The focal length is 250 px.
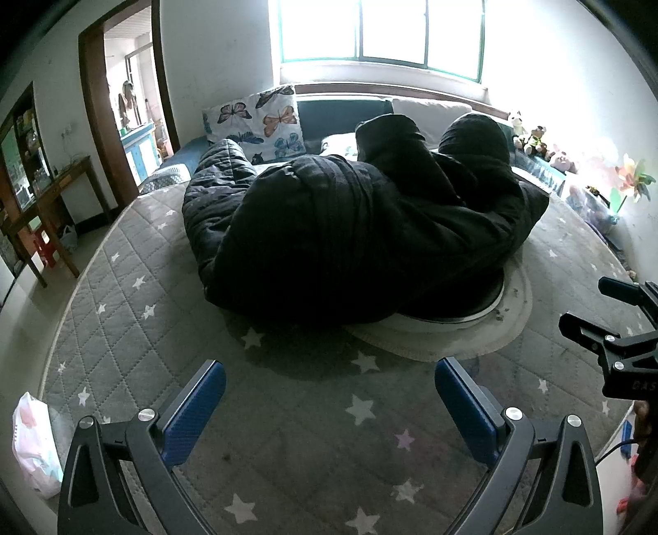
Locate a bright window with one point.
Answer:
(378, 32)

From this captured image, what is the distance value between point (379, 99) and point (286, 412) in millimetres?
1806

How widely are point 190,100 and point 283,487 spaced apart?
6.564 ft

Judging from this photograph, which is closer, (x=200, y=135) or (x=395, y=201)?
(x=395, y=201)

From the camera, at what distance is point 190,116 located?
4.240 feet

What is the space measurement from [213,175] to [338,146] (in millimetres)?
1044

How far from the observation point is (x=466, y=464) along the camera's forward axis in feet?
0.475

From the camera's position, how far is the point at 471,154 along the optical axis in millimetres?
230

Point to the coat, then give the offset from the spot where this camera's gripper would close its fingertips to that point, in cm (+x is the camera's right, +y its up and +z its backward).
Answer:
[350, 230], offset (1.4, 7.0, -2.9)

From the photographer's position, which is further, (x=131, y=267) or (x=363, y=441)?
(x=131, y=267)

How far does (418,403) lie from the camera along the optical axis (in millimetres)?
188

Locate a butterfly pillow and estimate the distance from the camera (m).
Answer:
(257,123), 1.264 m

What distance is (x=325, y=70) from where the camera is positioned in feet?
5.230

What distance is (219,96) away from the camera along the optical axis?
1.239 meters

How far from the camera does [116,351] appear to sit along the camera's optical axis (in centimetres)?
21.9

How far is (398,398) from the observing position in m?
0.193

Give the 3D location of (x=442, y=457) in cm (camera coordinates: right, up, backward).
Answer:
(9.1, -13.7, -15.3)

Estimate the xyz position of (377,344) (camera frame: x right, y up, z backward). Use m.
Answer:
(0.045, -0.055, -0.230)

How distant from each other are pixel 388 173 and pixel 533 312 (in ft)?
0.811

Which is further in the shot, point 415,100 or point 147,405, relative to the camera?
point 415,100

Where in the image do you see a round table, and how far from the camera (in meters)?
(123, 312), 0.257 meters
